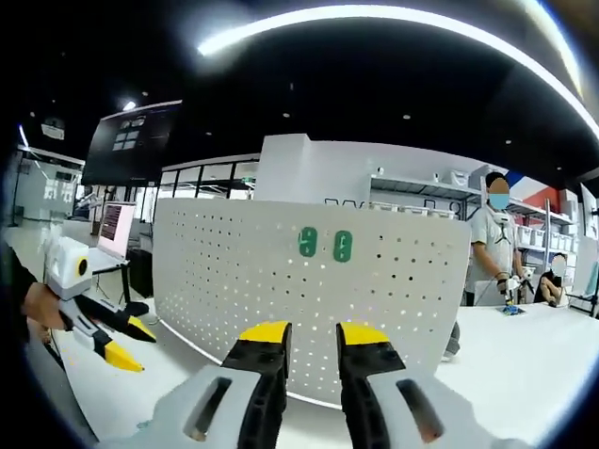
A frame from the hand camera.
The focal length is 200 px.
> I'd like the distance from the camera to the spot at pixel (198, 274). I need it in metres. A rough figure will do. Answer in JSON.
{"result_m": 0.4}
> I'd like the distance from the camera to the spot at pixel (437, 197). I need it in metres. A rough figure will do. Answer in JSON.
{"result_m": 2.3}
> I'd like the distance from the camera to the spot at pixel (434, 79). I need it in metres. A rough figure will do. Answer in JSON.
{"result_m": 1.4}
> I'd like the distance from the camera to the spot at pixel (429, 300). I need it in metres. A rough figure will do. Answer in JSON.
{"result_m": 0.2}
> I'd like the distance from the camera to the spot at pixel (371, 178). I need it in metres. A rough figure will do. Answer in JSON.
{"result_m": 2.1}
